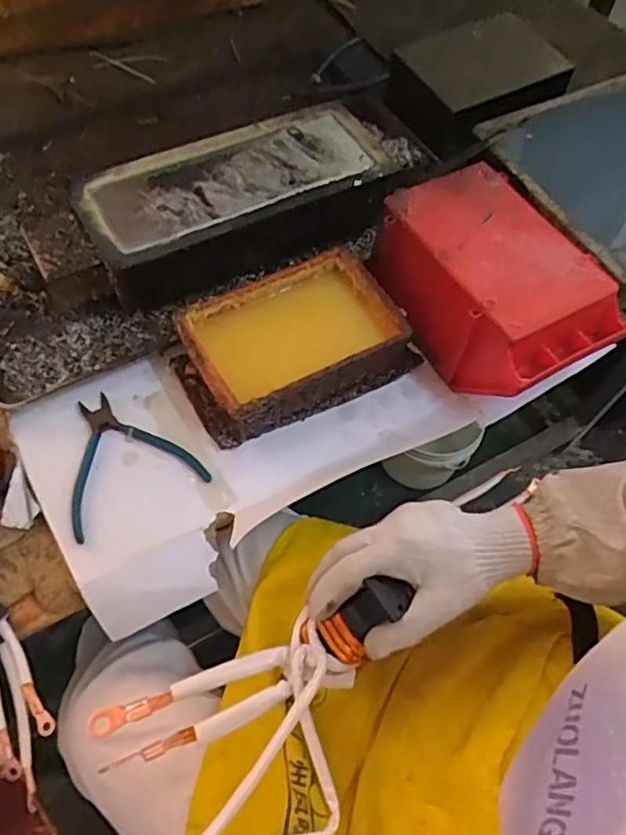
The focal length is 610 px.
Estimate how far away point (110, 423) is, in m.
0.580
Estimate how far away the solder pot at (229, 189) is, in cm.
70.8
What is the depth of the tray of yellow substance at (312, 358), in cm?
61.6
